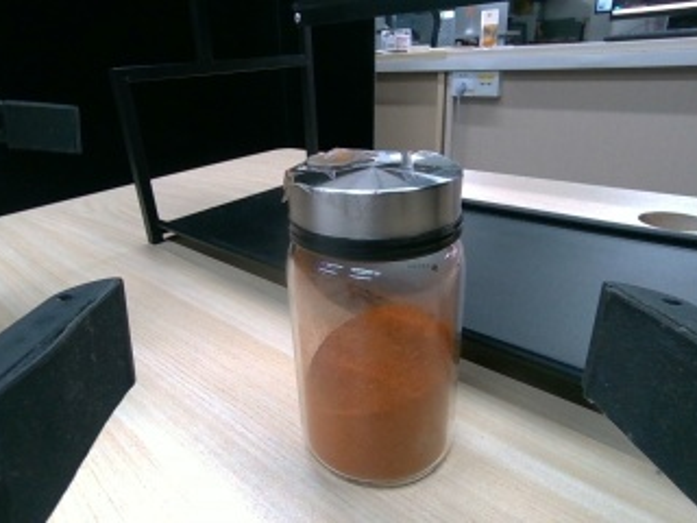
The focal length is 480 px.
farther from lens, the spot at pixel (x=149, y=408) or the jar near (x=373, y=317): the spot at pixel (x=149, y=408)
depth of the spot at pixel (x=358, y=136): 1769 millimetres
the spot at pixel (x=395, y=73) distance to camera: 1893 millimetres
